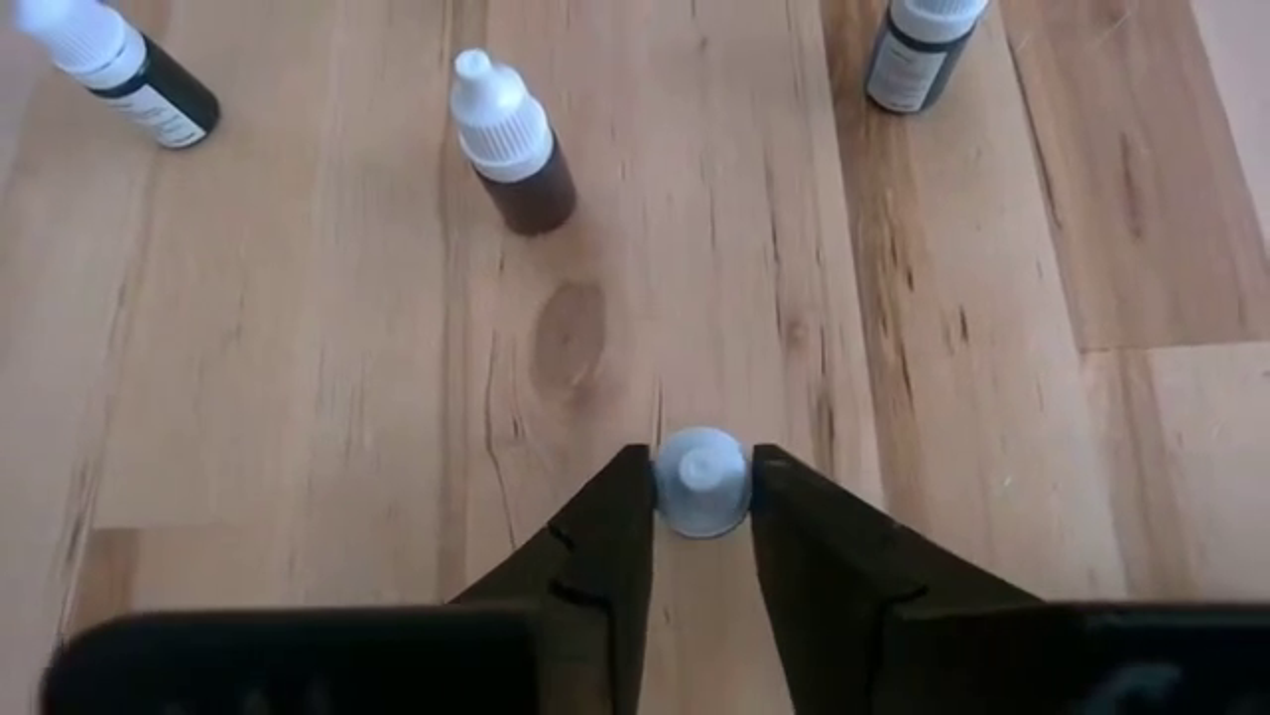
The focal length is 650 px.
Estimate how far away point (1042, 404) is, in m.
0.13
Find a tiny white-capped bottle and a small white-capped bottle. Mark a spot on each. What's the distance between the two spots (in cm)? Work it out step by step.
Tiny white-capped bottle: at (108, 56), depth ≈ 14.3 cm
Small white-capped bottle: at (508, 142), depth ≈ 12.2 cm
Gap across the image ≈ 9.8 cm
Depth gap = 14.3 − 12.2 = 2.1 cm
Total distance = √(gap across the image² + depth gap²) = √(9.8² + 2.1²) = 10.0 cm
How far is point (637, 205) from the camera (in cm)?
15.5
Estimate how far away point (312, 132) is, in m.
0.17
